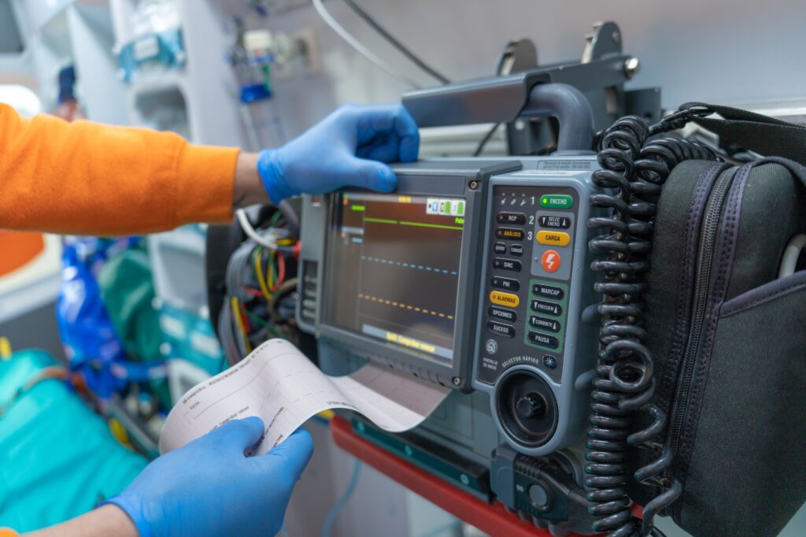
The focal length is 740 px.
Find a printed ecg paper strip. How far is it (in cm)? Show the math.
Pixel: (295, 398)
Edges: (171, 409), (449, 390)
Span in pixels = √((449 - 171)² + (409 - 390)²) = 279 px
Actual span ≈ 22.6 cm
Depth = focal length · actual span / span in pixels = 740 · 22.6 / 279 = 59.9 cm
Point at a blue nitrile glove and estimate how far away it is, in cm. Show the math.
Pixel: (342, 153)
Edges: (262, 177), (415, 129)
Span in pixels = √((415 - 262)² + (177 - 129)²) = 160 px
Actual span ≈ 15.2 cm
Depth = focal length · actual span / span in pixels = 740 · 15.2 / 160 = 70.3 cm
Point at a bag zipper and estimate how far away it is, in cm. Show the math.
Pixel: (699, 304)
Edges: (667, 475), (723, 173)
Span in pixels = √((723 - 667)² + (475 - 173)²) = 307 px
Actual span ≈ 19.1 cm
Depth = focal length · actual span / span in pixels = 740 · 19.1 / 307 = 46.0 cm
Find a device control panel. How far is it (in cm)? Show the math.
Pixel: (536, 305)
Edges: (534, 455), (541, 162)
Span in pixels = √((541 - 534)² + (455 - 162)²) = 293 px
Actual span ≈ 20.1 cm
Depth = focal length · actual span / span in pixels = 740 · 20.1 / 293 = 50.8 cm
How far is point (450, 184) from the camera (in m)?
0.561
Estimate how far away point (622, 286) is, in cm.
47.0
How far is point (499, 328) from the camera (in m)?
0.531
